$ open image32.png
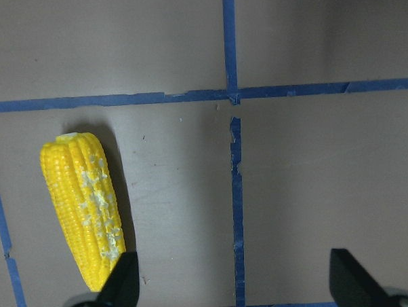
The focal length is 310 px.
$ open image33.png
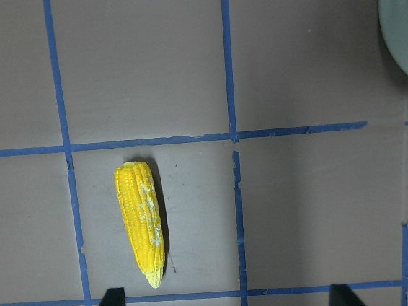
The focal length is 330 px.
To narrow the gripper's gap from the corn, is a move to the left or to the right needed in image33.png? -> left
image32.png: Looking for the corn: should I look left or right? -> left
